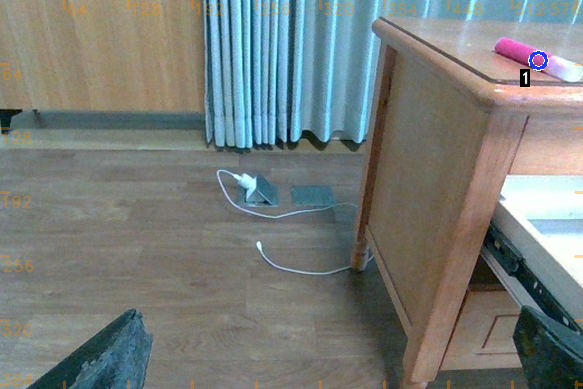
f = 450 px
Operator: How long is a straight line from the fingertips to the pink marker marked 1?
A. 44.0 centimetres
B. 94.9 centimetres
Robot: A. 44.0 centimetres
